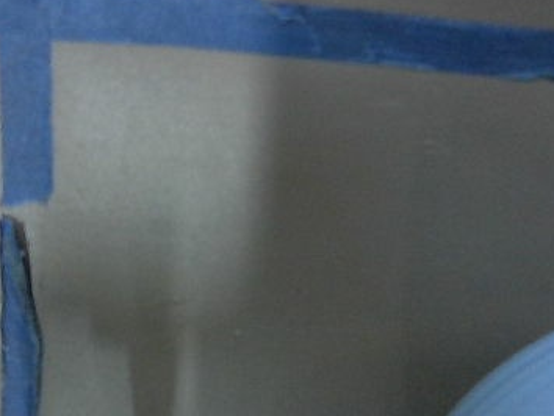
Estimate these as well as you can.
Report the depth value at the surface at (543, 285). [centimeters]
Approximately 16.6 centimeters.

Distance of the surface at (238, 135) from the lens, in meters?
Approximately 0.152 meters.

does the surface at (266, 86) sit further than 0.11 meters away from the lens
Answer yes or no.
Yes.

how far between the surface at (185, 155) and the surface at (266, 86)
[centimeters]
Approximately 2.2 centimeters.

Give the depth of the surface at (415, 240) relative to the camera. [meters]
Approximately 0.161 meters.

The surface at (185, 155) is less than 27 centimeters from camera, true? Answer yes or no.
Yes.

